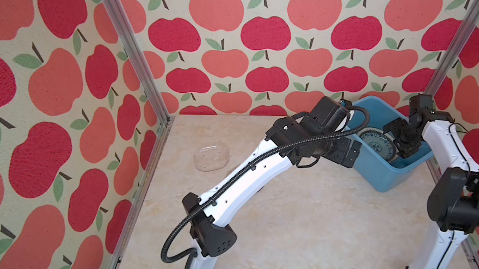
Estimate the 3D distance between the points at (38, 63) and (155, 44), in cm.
44.3
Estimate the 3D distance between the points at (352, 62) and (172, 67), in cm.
73.7
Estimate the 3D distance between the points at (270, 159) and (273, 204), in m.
0.522
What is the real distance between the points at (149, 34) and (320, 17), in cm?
62.4
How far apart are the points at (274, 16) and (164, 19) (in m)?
0.384
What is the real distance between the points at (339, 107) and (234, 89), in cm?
72.4
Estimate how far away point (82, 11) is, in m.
0.761
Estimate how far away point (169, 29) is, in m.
0.951
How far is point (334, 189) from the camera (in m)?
1.000
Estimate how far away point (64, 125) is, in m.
0.685
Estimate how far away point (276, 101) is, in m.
1.202
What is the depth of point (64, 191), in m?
0.683
